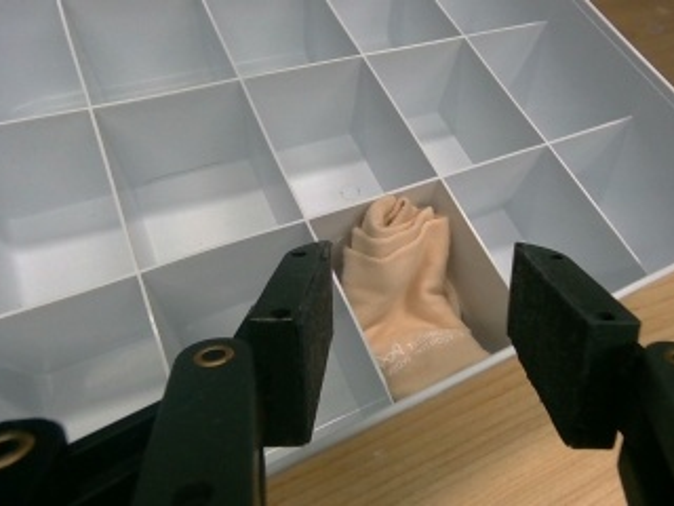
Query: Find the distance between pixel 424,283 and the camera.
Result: 19.4 centimetres
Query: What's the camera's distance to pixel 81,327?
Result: 17.6 centimetres
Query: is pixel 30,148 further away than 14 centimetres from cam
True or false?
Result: true
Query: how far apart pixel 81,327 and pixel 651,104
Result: 27.2 centimetres
